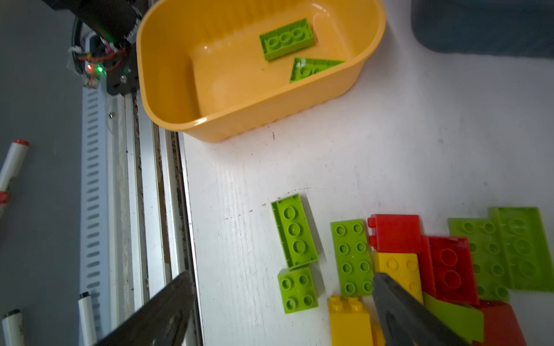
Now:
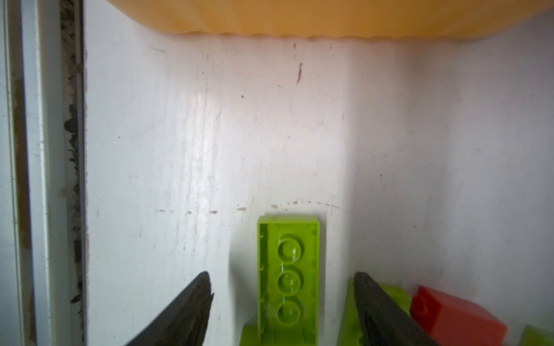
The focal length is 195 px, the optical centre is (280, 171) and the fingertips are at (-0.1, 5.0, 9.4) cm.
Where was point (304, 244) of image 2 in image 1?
[296, 208]
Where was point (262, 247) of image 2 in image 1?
[276, 214]
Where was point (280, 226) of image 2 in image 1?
[282, 202]
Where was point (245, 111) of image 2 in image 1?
[254, 160]
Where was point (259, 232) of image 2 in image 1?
[272, 208]
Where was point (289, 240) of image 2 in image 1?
[288, 207]
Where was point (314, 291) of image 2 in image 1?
[308, 230]
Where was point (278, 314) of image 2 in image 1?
[293, 248]
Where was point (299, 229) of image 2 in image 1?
[291, 201]
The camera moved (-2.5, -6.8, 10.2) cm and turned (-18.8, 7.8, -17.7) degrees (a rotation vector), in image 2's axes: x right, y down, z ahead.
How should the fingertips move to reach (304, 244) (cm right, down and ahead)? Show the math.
In image 1: (296, 208)
Lens distortion: small
Without the rotation = (296, 208) rotated by (18.8, -7.8, 17.7) degrees = (268, 143)
Parallax in y = 143 − 244 = -101 px
Pixels from centre = 143 − 171 = -28 px
Depth = (focal length × move down − pixels from centre × move ahead) ÷ parallax = (195 × (-6.8) − (-28) × 10.2) ÷ (-101) = (-1326 − (-285.6)) ÷ (-101) = -1040.4 ÷ (-101) = 10.3 cm
Right of the camera ≈ 1.3 cm
Down from the camera ≈ 3.6 cm
From the fingertips = (right, down, depth) − fingertips = (1.3, 3.6, 10.3) − (-0.1, 5.0, 9.4) = (1.4, -1.4, 0.9) cm
Between the fingers? maybe
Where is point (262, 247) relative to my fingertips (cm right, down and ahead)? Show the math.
In image 1: (276, 214)
Lens distortion: small
Without the rotation = (276, 214) rotated by (18.8, -7.8, 17.7) degrees = (247, 143)
Parallax in y = 143 − 247 = -104 px
Pixels from centre = 143 − 171 = -28 px
Depth = (focal length × move down − pixels from centre × move ahead) ÷ parallax = (195 × (-6.8) − (-28) × 10.2) ÷ (-104) = (-1326 − (-285.6)) ÷ (-104) = -1040.4 ÷ (-104) = 10.0 cm
Right of the camera ≈ -0.9 cm
Down from the camera ≈ 3.7 cm
From the fingertips = (right, down, depth) − fingertips = (-0.9, 3.7, 10.0) − (-0.1, 5.0, 9.4) = (-0.8, -1.3, 0.6) cm
Between the fingers? maybe
